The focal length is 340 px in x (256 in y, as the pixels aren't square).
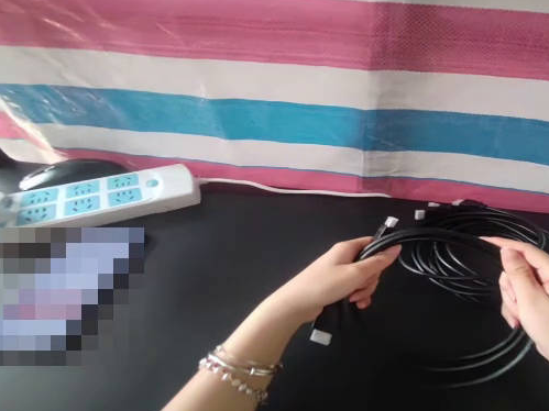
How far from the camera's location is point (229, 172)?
537 mm

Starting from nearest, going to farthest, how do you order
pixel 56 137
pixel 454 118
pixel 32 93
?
pixel 454 118 < pixel 32 93 < pixel 56 137

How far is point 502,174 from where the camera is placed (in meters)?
0.379

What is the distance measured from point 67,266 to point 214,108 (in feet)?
0.848

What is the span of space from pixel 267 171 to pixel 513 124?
0.335m

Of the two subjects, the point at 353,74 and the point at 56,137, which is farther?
the point at 56,137

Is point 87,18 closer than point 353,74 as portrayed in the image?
No

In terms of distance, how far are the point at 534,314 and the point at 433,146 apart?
10.38 inches

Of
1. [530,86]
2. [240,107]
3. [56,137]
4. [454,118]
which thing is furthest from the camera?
[56,137]

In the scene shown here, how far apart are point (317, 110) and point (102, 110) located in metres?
0.271

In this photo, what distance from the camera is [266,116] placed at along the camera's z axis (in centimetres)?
41.6

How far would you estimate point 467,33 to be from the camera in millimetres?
258

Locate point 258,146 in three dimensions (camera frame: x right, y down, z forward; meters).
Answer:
(-0.019, -0.101, 0.466)

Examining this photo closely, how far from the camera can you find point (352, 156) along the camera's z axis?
0.428 metres

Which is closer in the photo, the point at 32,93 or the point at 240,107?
the point at 240,107

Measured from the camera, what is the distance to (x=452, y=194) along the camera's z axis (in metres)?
0.436

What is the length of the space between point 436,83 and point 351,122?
0.110 metres

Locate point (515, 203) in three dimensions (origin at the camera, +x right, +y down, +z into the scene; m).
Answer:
(0.327, 0.000, 0.407)

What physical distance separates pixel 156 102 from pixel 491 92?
377mm

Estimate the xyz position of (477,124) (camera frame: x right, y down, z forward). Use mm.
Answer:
(223, -120, 335)

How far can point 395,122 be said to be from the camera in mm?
365

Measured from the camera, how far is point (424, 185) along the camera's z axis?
450 millimetres

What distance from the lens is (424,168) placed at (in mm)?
418
